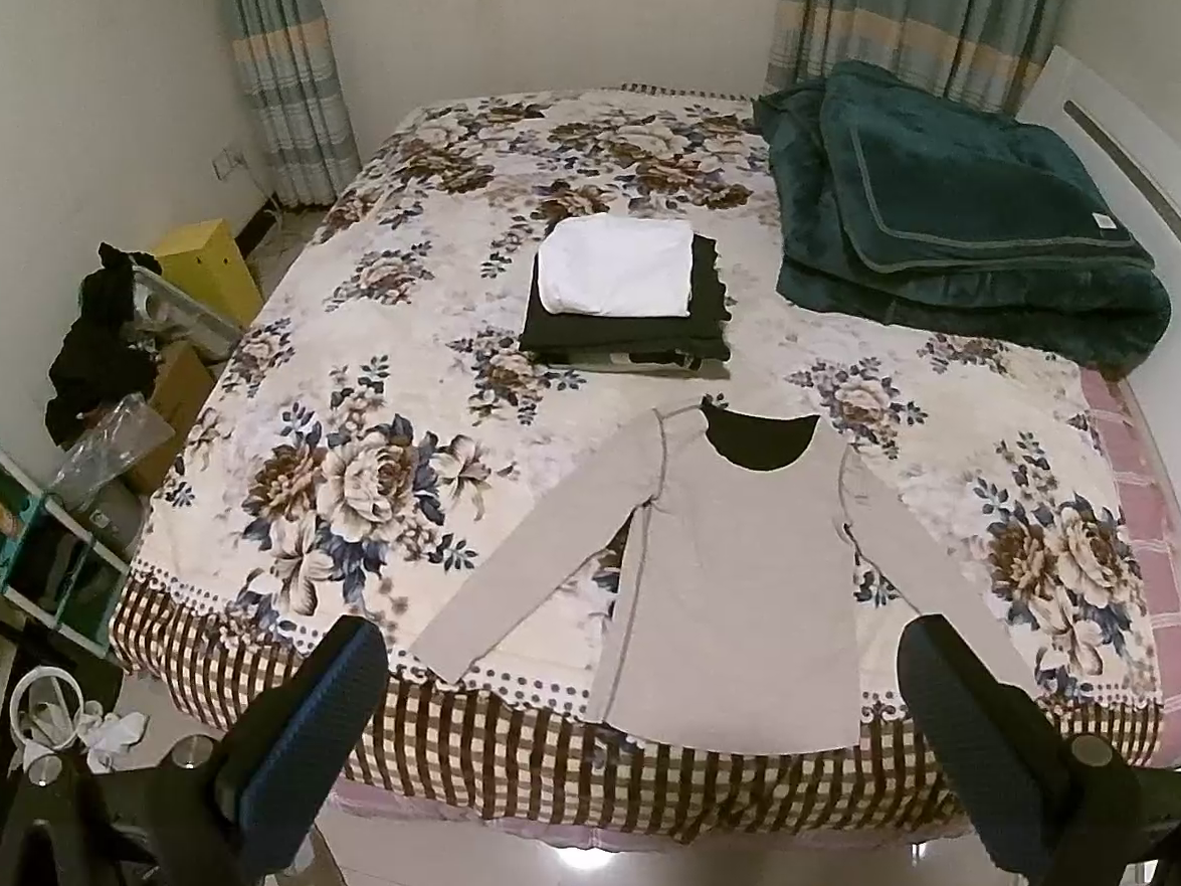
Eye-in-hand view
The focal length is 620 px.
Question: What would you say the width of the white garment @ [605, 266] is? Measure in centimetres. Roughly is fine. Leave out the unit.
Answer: 23

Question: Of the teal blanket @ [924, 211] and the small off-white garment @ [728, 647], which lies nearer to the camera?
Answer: small off-white garment

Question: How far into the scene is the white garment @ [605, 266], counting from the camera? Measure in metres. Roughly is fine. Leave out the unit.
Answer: 0.90

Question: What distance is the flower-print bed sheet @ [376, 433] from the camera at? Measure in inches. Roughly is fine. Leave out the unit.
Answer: 36

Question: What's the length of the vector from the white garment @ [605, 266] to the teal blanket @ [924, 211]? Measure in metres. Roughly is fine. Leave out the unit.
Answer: 0.55

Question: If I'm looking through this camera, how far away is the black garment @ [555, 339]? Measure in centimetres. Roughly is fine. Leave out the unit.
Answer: 91

